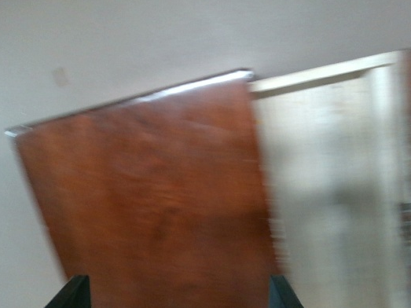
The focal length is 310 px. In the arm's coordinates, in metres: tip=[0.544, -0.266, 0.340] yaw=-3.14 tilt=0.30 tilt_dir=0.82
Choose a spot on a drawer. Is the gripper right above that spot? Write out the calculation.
Drawer: pixel (331, 192)
Spot straight below the gripper: (217, 193)
Error right in the picture ≈ 0.123 m
Error up in the picture ≈ -0.025 m
Picture right, in the arm's axes = (cos(yaw), sin(yaw)) = (cos(-3.14), sin(-3.14)) = (-1.000, -0.002)
Picture up, in the arm's axes = (-sin(yaw), cos(yaw)) = (0.002, -1.000)
Move = error right × picture right + error up × picture up = 0.123 × (-1.000, -0.002) + (-0.025) × (0.002, -1.000) = (-0.123, 0.025) m
Goal = tip + move = (0.544, -0.266) + (-0.123, 0.025) = (0.421, -0.241) m
Distance to move = √((-0.123)² + 0.025²) = 0.126 m
Lined up (within 0.02 m)? 0.126 ≥ 0.02, so no
